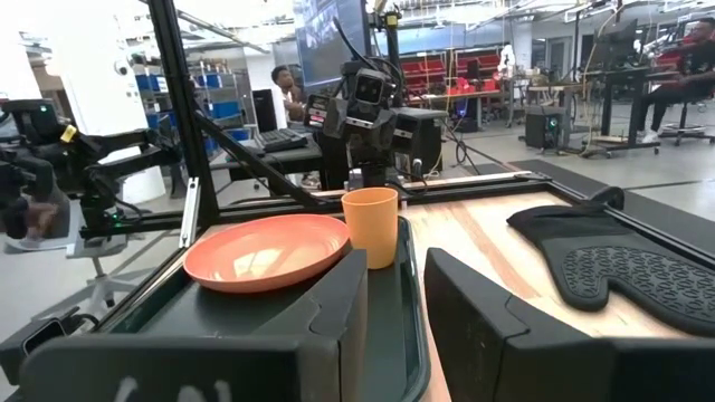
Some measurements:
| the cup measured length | 119 millimetres |
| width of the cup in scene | 67 millimetres |
